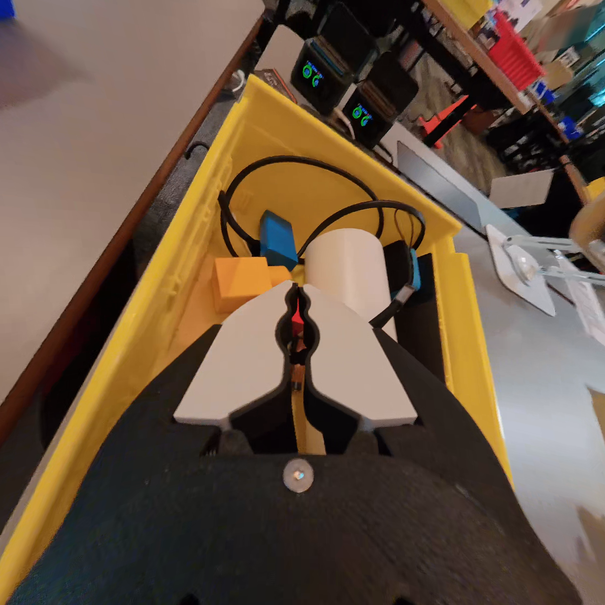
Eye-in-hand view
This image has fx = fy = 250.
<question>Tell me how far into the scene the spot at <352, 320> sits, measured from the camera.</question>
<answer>roughly 9.7cm</answer>
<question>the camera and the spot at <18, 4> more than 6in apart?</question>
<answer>yep</answer>
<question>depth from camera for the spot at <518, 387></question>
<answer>roughly 39.2cm</answer>
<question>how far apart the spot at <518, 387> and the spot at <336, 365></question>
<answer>roughly 46.4cm</answer>
